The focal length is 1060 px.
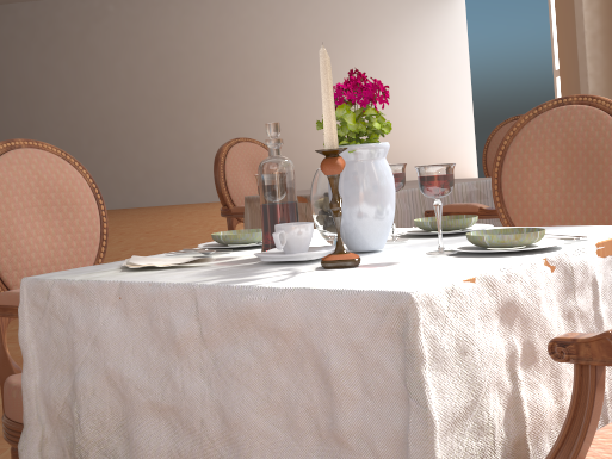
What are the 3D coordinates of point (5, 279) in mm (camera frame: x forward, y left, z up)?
(2259, 651, -109)

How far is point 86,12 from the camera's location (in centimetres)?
1925

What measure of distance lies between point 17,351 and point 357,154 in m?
3.66

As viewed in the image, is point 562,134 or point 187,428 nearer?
point 187,428

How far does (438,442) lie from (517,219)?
1.36m

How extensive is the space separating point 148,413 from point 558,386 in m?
0.59

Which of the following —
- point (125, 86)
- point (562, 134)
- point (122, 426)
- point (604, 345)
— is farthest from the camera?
point (125, 86)

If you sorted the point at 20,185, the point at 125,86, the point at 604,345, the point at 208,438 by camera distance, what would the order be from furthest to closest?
the point at 125,86, the point at 20,185, the point at 208,438, the point at 604,345

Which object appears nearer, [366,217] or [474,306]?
[474,306]

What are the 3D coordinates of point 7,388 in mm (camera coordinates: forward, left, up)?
(2110, 601, -320)

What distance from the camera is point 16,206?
2.29m

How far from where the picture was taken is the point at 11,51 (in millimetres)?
19423

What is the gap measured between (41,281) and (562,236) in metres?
0.86

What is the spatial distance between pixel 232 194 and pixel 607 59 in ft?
5.72

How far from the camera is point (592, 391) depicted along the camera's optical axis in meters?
1.30

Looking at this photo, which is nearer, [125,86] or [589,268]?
[589,268]

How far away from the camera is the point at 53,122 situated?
1947 centimetres

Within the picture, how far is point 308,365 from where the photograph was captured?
1377mm

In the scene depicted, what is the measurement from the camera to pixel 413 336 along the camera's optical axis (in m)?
1.27

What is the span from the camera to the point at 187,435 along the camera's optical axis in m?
1.53

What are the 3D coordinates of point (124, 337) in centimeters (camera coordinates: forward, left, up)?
(160, 27, -16)

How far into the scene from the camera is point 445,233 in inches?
75.0

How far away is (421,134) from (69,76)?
258 inches
